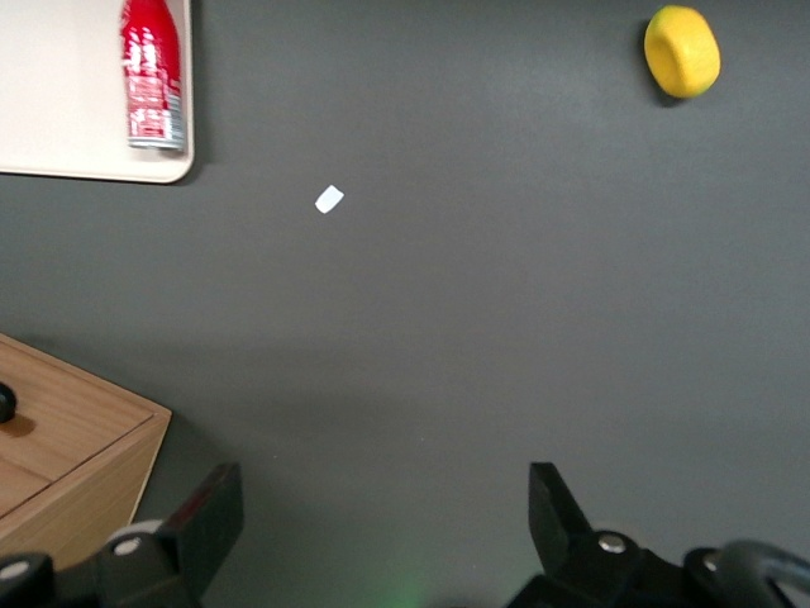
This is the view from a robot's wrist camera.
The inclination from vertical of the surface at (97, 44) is 89 deg.
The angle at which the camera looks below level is 78 deg.
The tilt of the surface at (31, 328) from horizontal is 0 deg.
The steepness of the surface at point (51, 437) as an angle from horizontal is 90 deg.
